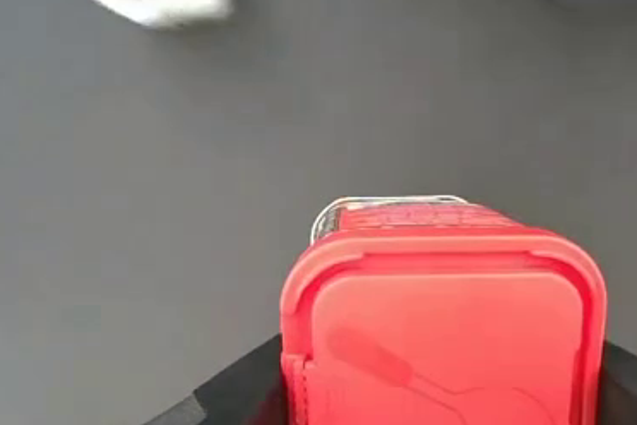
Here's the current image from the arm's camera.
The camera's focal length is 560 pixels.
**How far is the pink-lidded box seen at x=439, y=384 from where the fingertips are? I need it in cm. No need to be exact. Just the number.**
3

